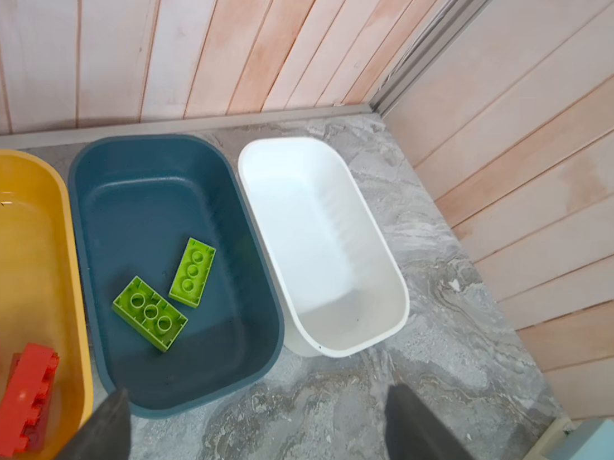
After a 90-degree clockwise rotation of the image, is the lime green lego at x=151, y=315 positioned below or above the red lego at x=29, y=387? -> below
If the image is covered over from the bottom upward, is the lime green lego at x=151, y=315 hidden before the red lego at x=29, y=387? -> no
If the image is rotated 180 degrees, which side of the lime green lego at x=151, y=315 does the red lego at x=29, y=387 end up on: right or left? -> right
